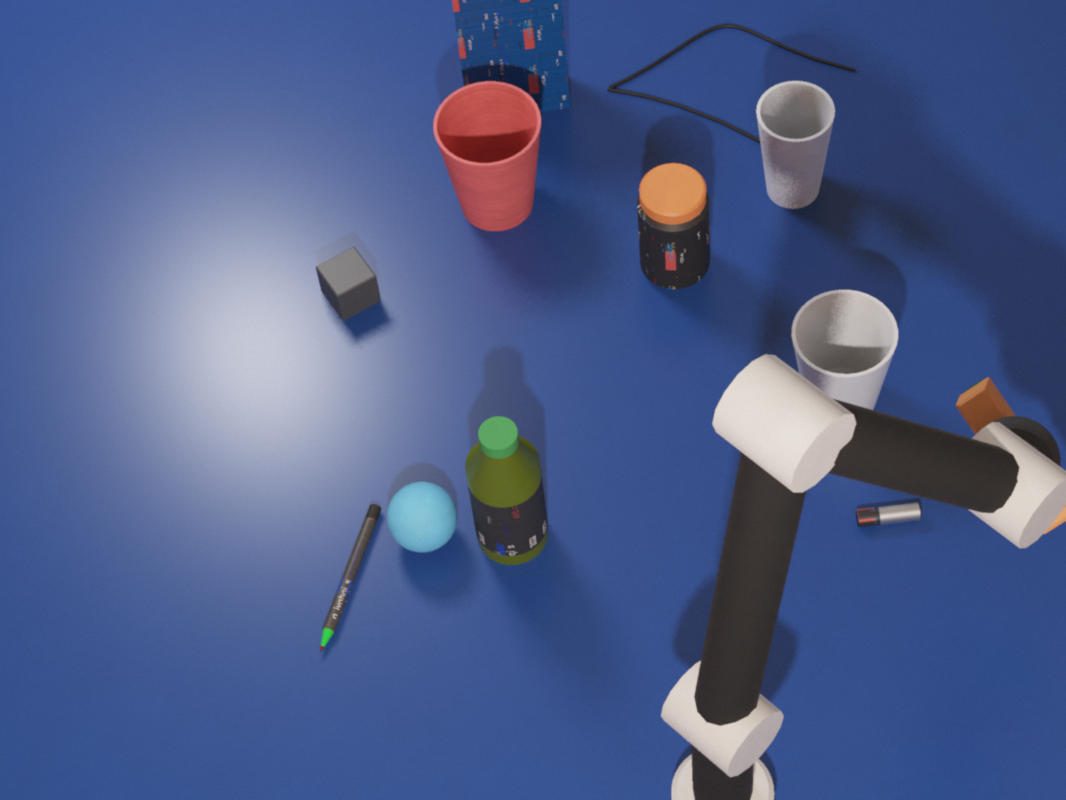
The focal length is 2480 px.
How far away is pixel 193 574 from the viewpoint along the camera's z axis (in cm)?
201.6

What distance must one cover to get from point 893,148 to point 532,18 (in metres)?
0.342

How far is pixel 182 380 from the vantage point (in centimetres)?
212.0

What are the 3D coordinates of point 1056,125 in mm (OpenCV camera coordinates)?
(465, -243, 2205)

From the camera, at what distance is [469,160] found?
2189 mm

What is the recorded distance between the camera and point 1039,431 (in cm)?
170.4

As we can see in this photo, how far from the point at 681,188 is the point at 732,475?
0.794 feet

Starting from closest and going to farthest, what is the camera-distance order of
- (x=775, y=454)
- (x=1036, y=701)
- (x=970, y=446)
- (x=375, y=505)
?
1. (x=775, y=454)
2. (x=970, y=446)
3. (x=1036, y=701)
4. (x=375, y=505)

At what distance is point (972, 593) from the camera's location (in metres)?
1.960

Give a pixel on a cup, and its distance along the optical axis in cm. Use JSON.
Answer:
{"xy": [845, 345], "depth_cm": 205.6}

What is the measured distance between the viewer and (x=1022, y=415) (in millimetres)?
2045

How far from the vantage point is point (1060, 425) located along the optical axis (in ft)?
6.685

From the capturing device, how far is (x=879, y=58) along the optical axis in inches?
88.99

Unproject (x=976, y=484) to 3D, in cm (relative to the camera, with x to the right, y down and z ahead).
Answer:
(28.3, 5.4, 158.3)

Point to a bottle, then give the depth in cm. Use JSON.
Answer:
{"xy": [506, 493], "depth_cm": 191.0}

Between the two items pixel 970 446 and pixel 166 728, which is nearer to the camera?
pixel 970 446

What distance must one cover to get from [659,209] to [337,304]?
29.3 centimetres

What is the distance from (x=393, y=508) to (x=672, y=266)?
326 mm

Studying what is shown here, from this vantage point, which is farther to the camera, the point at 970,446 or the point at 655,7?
the point at 655,7
